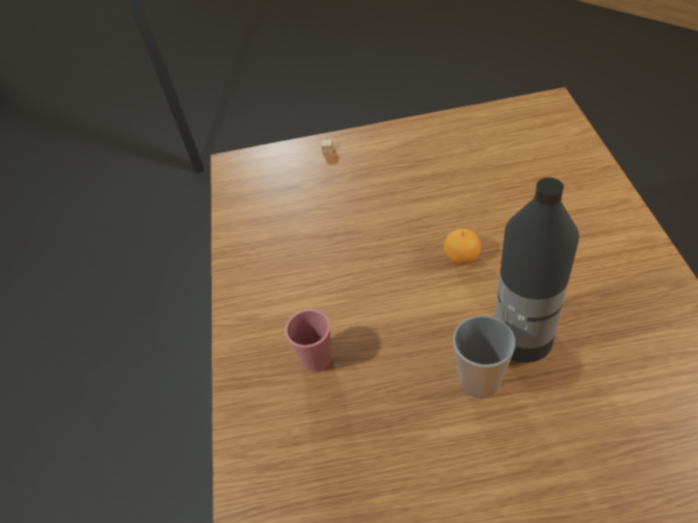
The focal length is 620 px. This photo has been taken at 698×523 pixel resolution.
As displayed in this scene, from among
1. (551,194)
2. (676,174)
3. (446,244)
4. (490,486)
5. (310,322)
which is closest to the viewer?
(551,194)

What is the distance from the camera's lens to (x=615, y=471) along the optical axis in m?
0.796

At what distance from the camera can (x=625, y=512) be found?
763 millimetres

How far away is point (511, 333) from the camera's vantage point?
82.1cm

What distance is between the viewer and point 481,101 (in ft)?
9.286

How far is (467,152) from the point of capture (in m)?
1.228

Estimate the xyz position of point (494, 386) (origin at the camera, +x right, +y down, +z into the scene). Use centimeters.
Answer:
(20.1, 17.3, 85.5)

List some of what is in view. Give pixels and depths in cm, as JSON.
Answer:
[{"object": "cup", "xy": [482, 349], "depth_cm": 88.8}, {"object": "bottle", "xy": [536, 271], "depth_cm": 75.3}]

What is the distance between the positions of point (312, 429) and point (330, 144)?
0.609 metres

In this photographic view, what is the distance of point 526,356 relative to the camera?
35.32 inches

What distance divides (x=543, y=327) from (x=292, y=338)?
1.165 feet

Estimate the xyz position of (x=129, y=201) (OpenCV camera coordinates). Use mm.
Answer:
(-950, -258, 2655)

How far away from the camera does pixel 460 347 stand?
0.864 meters

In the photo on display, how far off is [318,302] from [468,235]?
0.271 meters

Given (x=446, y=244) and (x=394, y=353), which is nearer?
(x=394, y=353)

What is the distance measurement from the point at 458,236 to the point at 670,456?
16.92 inches

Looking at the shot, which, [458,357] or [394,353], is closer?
[458,357]

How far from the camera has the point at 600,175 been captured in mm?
1143
